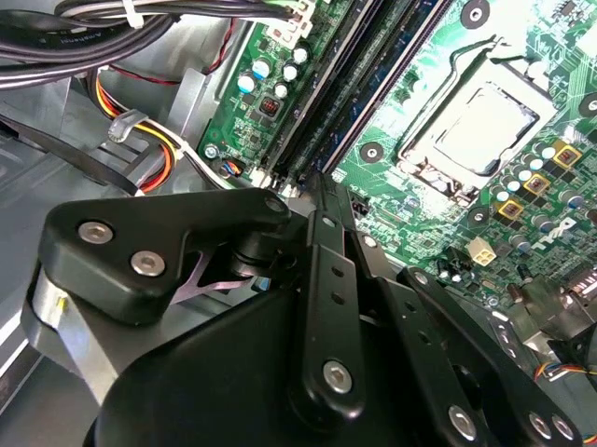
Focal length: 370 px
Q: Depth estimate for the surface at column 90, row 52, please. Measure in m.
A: 0.121 m
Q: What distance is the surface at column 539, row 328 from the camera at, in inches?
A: 8.7 in
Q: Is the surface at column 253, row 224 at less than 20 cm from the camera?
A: yes
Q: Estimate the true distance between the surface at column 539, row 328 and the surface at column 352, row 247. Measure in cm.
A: 17.1 cm
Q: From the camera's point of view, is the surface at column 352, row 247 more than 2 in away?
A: yes
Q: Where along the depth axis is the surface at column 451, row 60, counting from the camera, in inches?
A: 6.6 in
